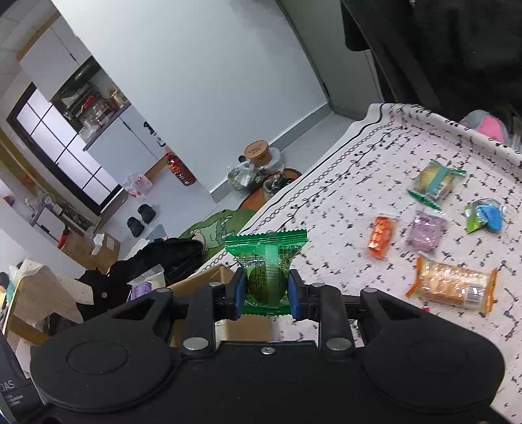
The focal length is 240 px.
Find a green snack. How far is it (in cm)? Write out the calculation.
Position in the image: (266, 271)
Endpoints: (265, 233), (271, 315)
Size in pixels = sqrt((271 - 265)^2 + (315 - 233)^2) = 82 px
Actual size: about 4.8 cm
Depth = focal length * actual size / size in pixels = 240 * 4.8 / 82 = 14.0 cm
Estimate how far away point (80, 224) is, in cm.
232.0
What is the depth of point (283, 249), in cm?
13.9
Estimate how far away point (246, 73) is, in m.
1.100
